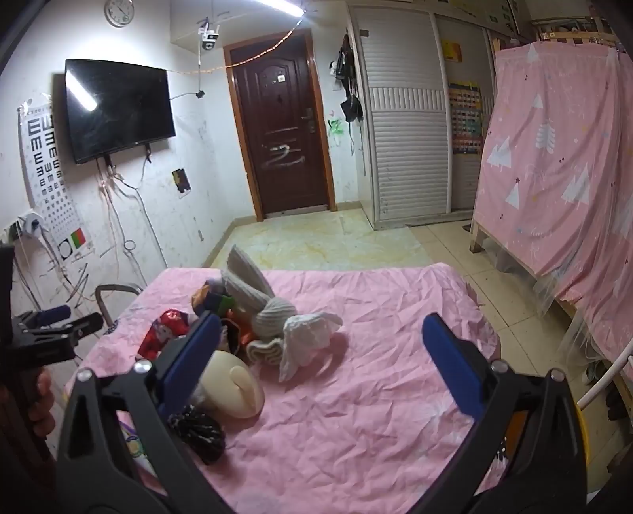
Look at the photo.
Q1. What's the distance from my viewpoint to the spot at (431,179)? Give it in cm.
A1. Roughly 192.5 cm.

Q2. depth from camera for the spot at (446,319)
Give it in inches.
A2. Roughly 10.2 in.

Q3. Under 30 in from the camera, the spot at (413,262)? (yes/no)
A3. No.

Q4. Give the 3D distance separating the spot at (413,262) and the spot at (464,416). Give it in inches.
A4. Roughly 62.9 in.

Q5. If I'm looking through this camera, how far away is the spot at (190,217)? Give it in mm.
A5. Roughly 1773 mm.

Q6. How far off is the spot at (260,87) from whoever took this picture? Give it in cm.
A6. Roughly 206.5 cm.

